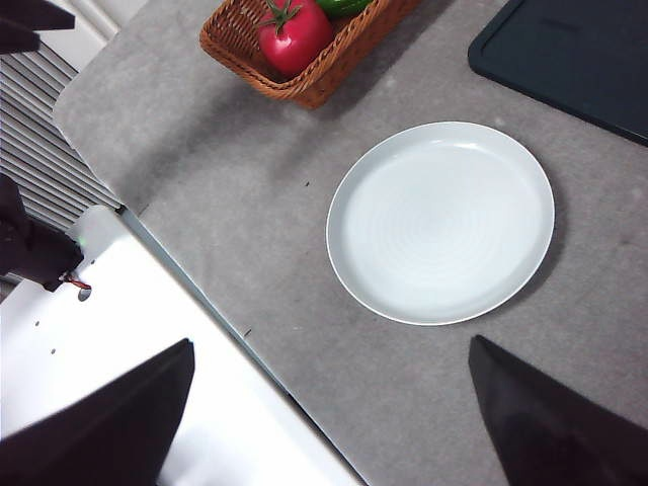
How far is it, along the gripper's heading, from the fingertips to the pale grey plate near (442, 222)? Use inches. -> about 10.4 inches
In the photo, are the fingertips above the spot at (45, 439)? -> yes
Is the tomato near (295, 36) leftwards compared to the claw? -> yes
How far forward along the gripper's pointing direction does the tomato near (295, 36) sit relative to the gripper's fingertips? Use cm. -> about 39.1 centimeters
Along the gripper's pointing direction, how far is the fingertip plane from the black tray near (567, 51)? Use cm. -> about 33.5 centimeters
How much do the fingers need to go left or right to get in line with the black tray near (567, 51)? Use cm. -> 20.8 centimeters to the right
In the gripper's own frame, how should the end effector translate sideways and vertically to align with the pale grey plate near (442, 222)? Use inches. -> 3.7 inches to the right, 2.1 inches down
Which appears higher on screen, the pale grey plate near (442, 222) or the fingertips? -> the pale grey plate near (442, 222)
